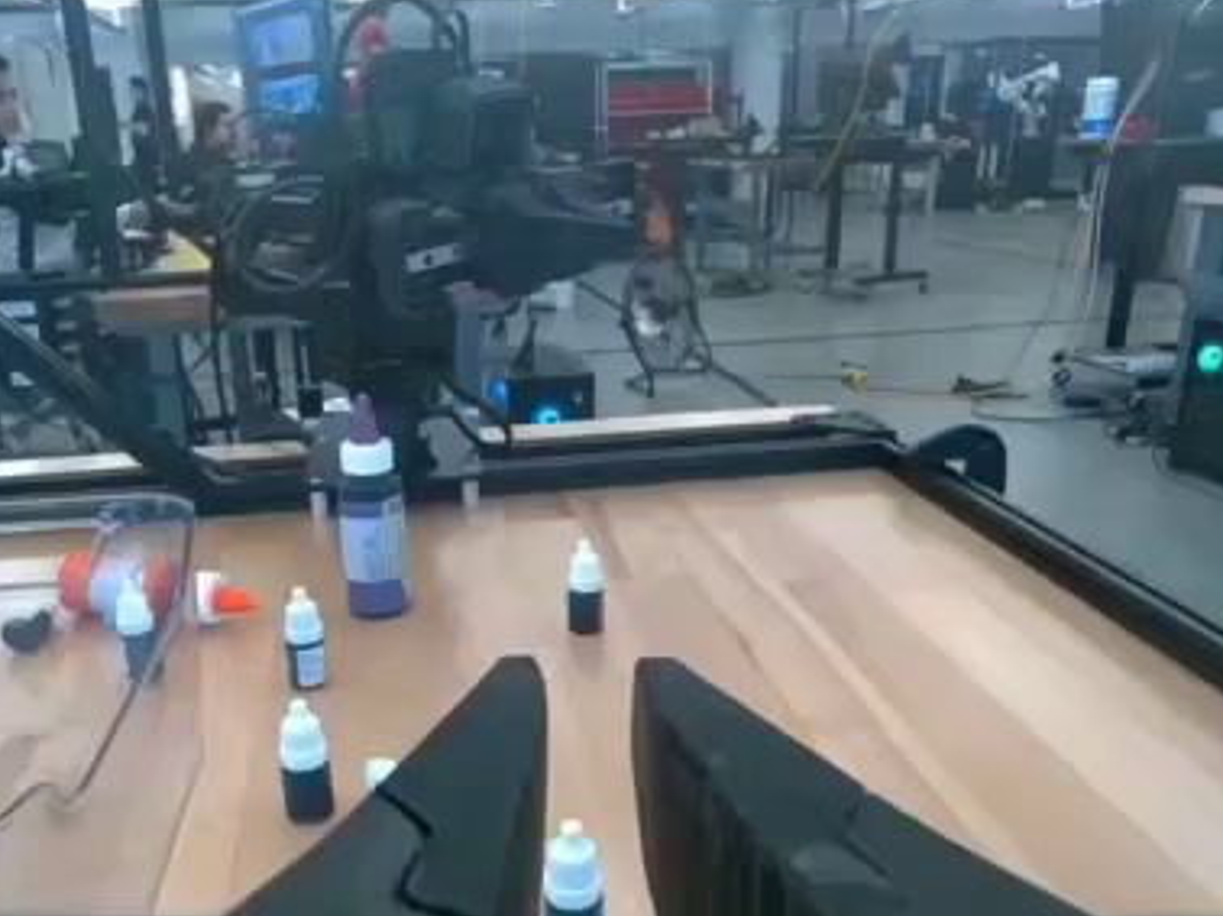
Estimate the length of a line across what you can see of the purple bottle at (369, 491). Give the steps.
Real span ≈ 12.0 cm
Edges: (363, 396), (377, 615)
Span in the image = √((377 - 363)² + (615 - 396)²) = 219 px
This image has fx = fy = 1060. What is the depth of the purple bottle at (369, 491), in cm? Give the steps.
Distance = focal length · real span / span in the image = 1060 · 12.0 / 219 = 58.1 cm
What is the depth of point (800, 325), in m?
4.399
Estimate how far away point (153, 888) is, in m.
0.373
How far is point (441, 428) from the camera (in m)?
0.786
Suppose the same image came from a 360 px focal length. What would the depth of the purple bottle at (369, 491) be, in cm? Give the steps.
Distance = focal length · real span / span in the image = 360 · 12.0 / 219 = 19.7 cm
